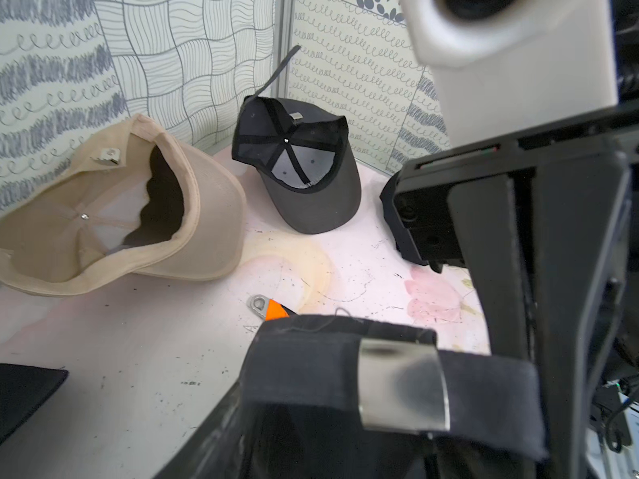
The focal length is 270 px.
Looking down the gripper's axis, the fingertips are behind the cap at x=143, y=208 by 12.5 in.
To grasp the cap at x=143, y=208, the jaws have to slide left.
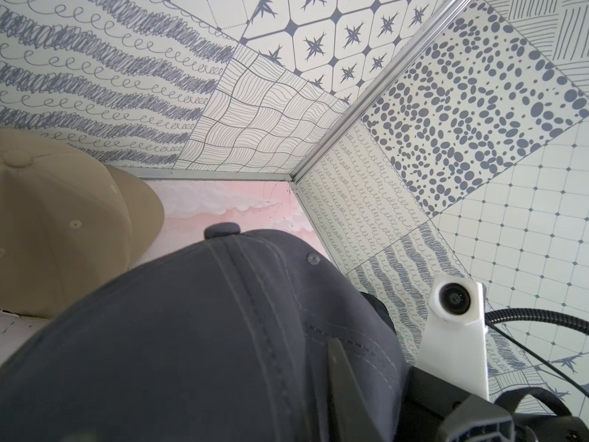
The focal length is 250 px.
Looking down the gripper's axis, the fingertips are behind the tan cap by 6.0 in.
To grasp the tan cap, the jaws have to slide left.
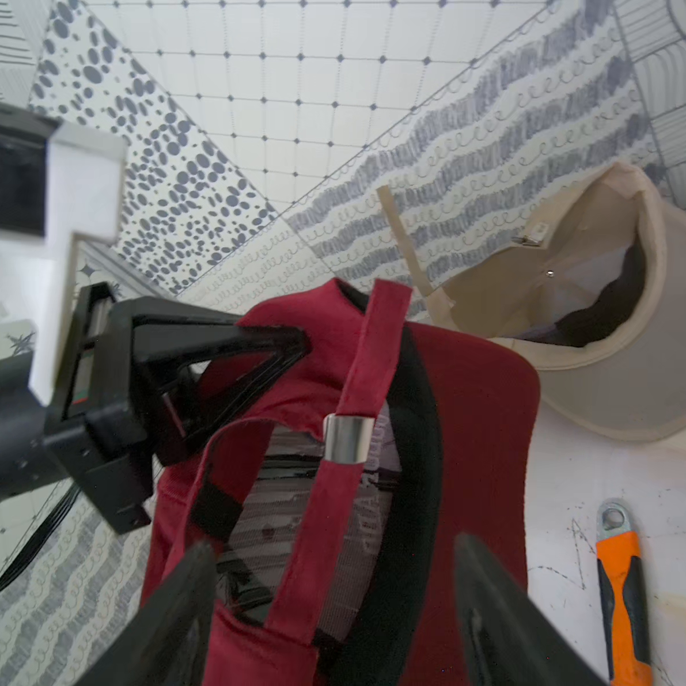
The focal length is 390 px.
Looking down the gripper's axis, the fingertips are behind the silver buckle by 2.3 in.
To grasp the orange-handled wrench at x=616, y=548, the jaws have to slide right.
